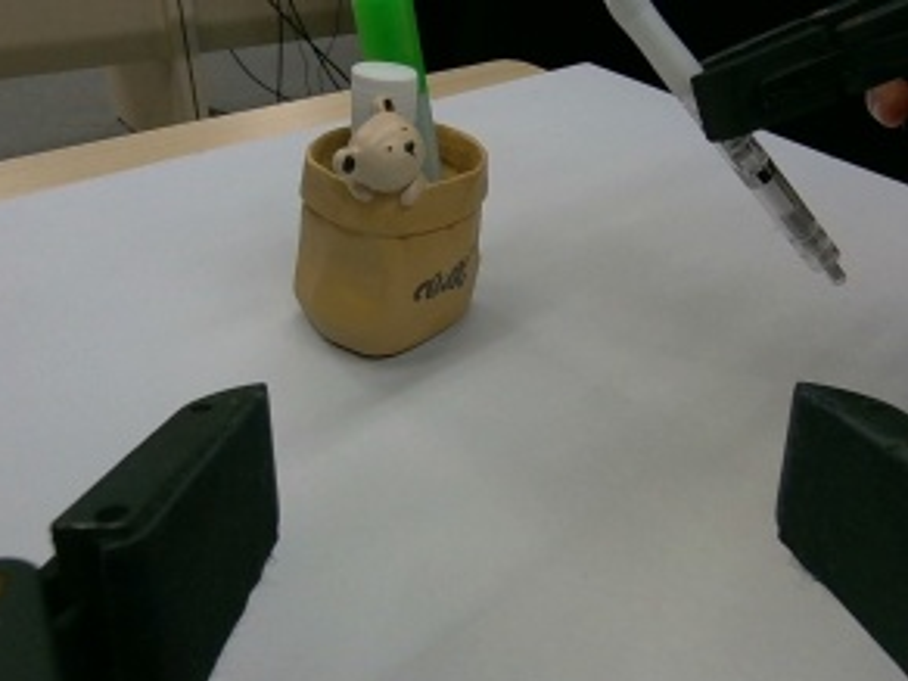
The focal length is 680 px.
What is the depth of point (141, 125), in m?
1.811
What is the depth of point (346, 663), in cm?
19.4
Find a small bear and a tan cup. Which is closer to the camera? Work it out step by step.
Small bear: at (380, 157), depth ~ 23.1 cm
Tan cup: at (387, 256), depth ~ 26.4 cm
Compare the depths: 23.1 < 26.4
Answer: small bear
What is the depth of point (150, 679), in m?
0.068
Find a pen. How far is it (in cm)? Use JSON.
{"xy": [670, 57], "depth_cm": 22.6}
